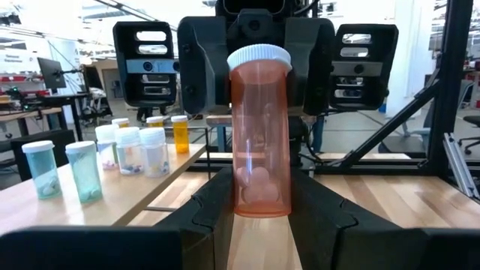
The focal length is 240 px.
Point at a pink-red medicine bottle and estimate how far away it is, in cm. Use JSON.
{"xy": [258, 142], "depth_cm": 9.5}
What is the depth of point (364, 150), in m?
0.616
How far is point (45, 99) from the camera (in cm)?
341.2
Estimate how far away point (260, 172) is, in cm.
9.3
